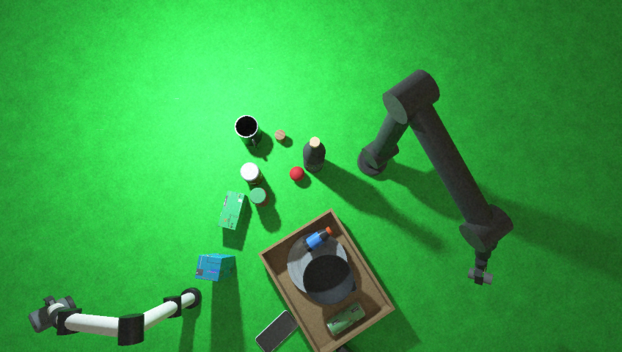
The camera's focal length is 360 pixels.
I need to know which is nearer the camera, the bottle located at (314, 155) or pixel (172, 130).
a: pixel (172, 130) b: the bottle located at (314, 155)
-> b
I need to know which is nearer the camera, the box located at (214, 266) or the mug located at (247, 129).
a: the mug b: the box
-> b
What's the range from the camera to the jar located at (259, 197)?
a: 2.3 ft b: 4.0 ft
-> b
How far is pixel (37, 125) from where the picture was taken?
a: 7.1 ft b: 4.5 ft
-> b
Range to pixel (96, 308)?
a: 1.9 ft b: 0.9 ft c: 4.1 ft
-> c
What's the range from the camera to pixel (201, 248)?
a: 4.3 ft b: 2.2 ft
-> a
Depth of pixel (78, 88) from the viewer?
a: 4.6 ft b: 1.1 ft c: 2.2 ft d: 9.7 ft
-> a
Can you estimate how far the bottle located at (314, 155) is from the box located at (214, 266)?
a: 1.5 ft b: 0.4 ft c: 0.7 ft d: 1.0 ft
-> a
